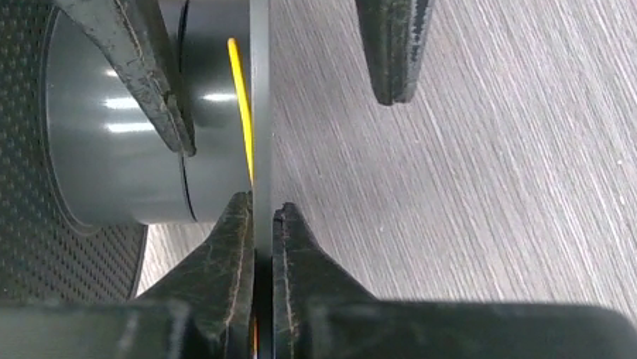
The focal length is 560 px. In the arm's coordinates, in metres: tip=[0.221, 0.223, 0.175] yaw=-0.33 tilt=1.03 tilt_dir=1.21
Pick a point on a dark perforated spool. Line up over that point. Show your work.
Dark perforated spool: pixel (6, 243)
Spot straight below the gripper: (265, 211)
Offset right in the picture ≈ -0.063 m
Offset up in the picture ≈ -0.009 m
Picture right, in the arm's axes = (cos(yaw), sin(yaw)) = (cos(-0.33), sin(-0.33)) = (0.946, -0.324)
Picture up, in the arm's axes = (-sin(yaw), cos(yaw)) = (0.324, 0.946)
Move = offset right · picture right + offset up · picture up = -0.063 · (0.946, -0.324) + (-0.009) · (0.324, 0.946) = (-0.063, 0.012) m
New position = tip + move = (0.221, 0.223) + (-0.063, 0.012) = (0.158, 0.235) m
Length of the move = √((-0.063)² + 0.012²) = 0.064 m
Lined up before the move (within 0.02 m)? 0.064 ≥ 0.02, so no
